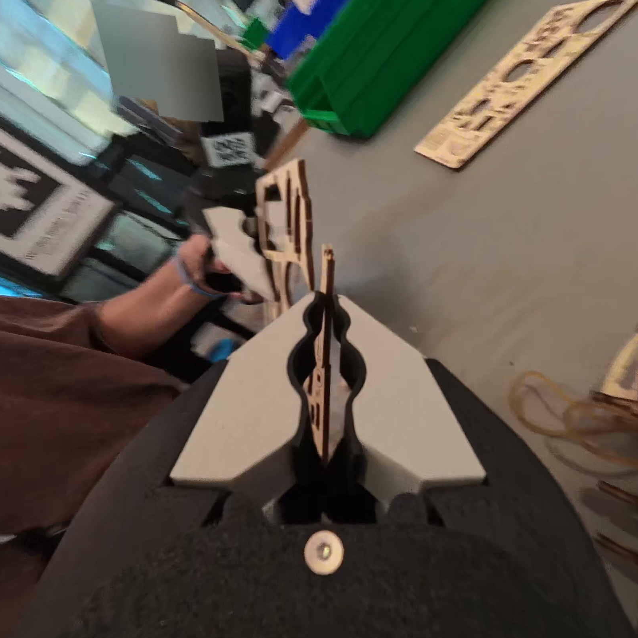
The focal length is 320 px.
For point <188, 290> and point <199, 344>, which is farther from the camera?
point <199, 344>
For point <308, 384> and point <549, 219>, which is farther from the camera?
point <549, 219>
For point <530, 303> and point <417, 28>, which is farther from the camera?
point <417, 28>
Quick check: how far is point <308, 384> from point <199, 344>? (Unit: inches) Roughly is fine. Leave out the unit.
85
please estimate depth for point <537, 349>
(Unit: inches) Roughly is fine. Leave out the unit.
7
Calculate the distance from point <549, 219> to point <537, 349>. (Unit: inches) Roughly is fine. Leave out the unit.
4
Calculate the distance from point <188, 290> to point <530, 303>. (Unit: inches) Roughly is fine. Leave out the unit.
14
